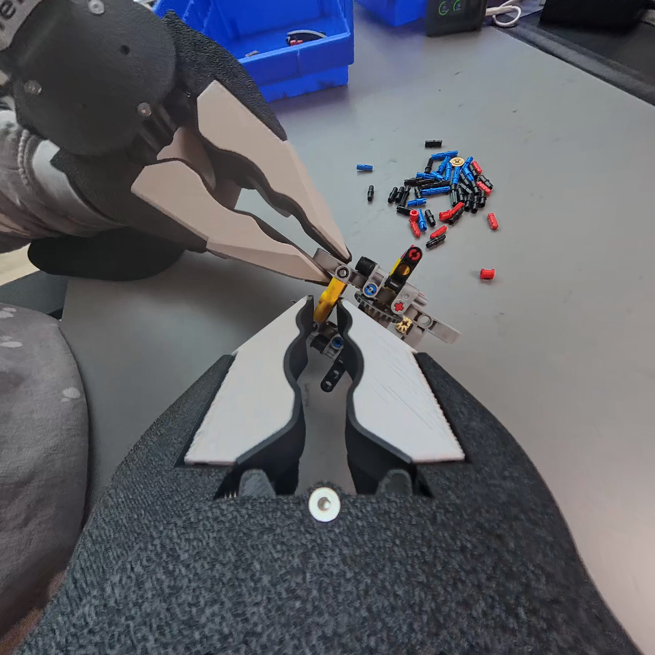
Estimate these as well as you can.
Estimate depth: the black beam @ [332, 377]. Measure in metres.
0.147 metres from the camera.
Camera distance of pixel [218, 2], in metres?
Approximately 0.453 metres.
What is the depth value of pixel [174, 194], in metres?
It's about 0.129 metres away.
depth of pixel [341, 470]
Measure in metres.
Close to 0.158 metres.
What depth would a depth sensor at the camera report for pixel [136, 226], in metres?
Roughly 0.128 metres.
